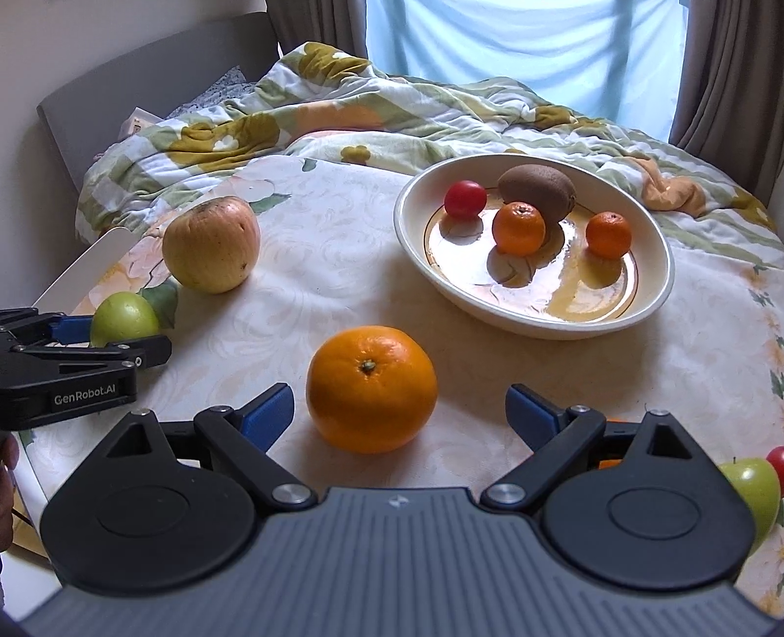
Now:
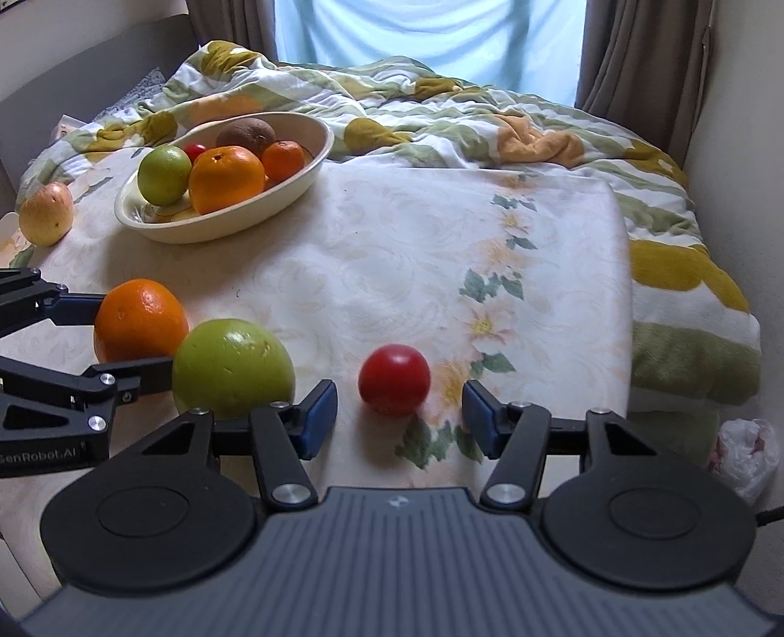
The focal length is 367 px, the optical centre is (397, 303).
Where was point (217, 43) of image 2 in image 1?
[315, 45]
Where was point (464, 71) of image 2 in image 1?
[565, 98]
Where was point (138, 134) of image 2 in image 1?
[231, 136]
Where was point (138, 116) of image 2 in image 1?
[228, 116]
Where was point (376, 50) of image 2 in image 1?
[476, 69]
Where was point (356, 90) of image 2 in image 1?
[478, 112]
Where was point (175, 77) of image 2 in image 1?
[268, 77]
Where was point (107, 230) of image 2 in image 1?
[351, 285]
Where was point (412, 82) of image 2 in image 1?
[531, 109]
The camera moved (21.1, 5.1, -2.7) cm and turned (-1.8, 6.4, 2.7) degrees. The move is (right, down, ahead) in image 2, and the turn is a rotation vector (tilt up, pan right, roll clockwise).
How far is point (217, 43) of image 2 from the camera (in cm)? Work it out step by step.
Match in image 1: (315, 45)
Lens distortion: too large to triangulate
Depth ≈ 90.1 cm
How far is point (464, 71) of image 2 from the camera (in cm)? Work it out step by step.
Match in image 1: (565, 98)
Lens distortion: too large to triangulate
Depth ≈ 119.0 cm
